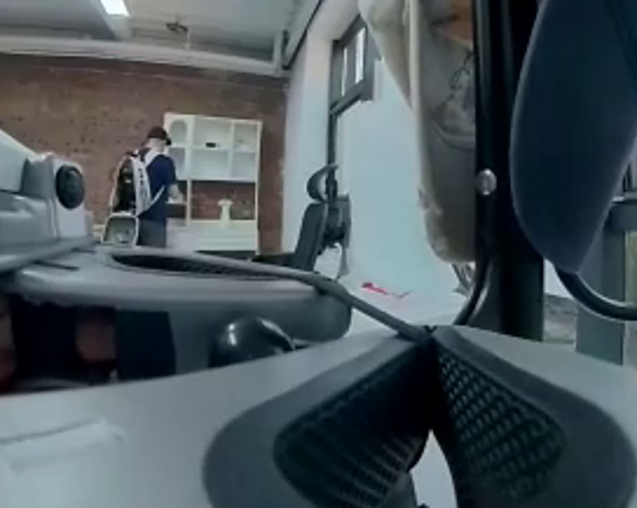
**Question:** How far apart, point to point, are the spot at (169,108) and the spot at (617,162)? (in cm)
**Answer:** about 403.0 cm

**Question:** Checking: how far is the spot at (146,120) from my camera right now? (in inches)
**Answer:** about 137.2 in

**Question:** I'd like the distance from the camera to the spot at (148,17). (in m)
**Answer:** about 3.017 m

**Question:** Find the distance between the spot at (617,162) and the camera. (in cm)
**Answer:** about 10.0 cm

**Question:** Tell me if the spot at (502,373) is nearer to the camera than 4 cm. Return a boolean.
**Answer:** false

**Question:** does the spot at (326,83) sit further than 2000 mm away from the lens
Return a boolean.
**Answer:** true

